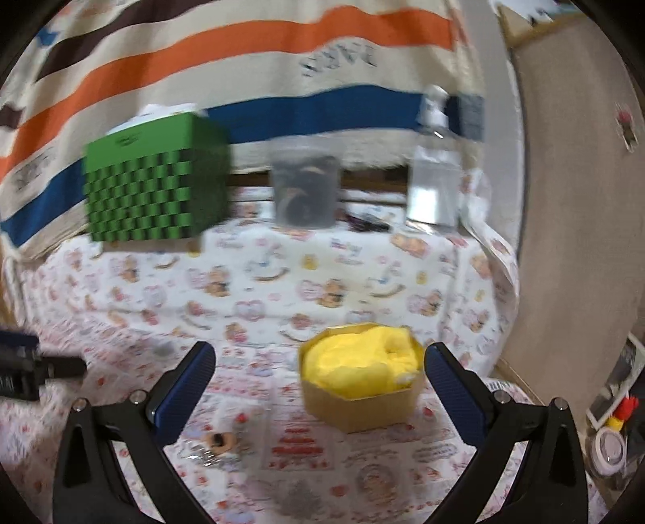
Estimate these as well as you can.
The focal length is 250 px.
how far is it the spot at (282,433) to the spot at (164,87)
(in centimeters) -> About 47.5 cm.
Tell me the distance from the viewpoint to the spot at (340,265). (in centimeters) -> It's about 26.3 cm away.
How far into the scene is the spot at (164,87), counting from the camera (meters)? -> About 0.242 m from the camera.
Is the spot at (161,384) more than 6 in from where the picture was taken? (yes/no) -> No
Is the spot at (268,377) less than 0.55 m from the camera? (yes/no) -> Yes
